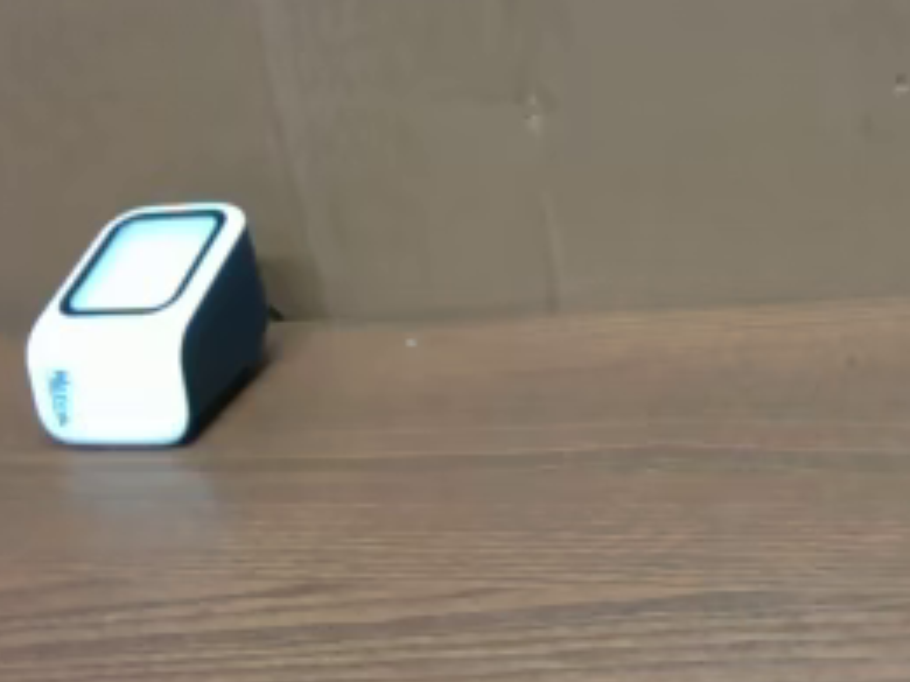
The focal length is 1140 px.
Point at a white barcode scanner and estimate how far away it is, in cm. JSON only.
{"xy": [145, 347], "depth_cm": 55.5}
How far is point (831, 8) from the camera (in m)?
0.56
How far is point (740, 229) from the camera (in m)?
0.62
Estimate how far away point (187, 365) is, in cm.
56.0
